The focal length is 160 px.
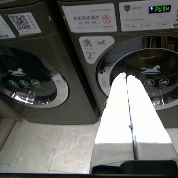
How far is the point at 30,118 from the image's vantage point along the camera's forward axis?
4.704ft

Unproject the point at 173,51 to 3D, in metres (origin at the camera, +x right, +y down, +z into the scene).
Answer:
(0.346, -0.155, 0.623)

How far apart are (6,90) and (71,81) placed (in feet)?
1.619

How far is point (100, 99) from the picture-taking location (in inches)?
39.69

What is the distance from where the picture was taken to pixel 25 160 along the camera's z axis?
132.7cm

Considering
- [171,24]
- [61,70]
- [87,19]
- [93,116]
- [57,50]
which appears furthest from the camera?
[93,116]

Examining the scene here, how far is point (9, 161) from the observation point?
1.365 m

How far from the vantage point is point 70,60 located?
0.826 metres

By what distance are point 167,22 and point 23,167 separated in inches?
53.74

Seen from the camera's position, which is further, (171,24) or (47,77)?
(47,77)

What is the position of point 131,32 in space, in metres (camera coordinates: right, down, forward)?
(0.158, -0.208, 0.584)

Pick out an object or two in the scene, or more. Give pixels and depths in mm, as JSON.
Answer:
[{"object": "tiled floor", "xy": [52, 148], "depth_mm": 1323}]

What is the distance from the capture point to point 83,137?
1.306 m

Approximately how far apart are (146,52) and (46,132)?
1.099m

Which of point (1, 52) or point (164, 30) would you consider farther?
point (1, 52)

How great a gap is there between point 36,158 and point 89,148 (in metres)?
0.420

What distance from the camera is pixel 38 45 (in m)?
0.751

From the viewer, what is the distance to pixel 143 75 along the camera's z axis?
77.0 centimetres
